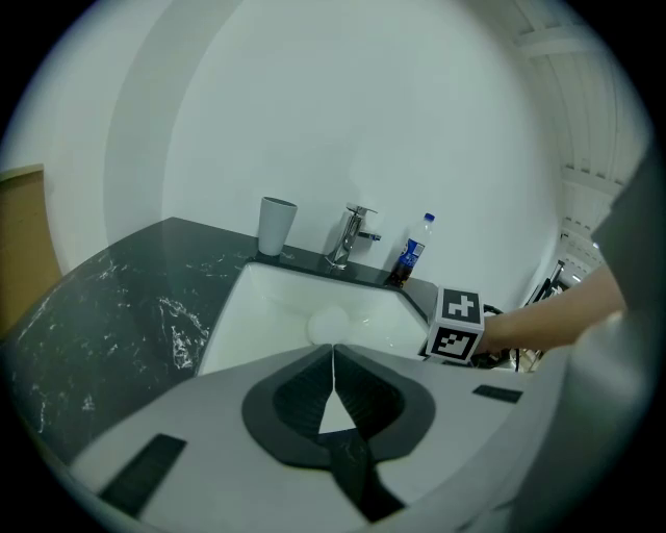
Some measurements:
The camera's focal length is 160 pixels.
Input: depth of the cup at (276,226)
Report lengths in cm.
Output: Estimated at 33.7 cm.
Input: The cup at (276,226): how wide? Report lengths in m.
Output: About 0.069 m, judging by the image.
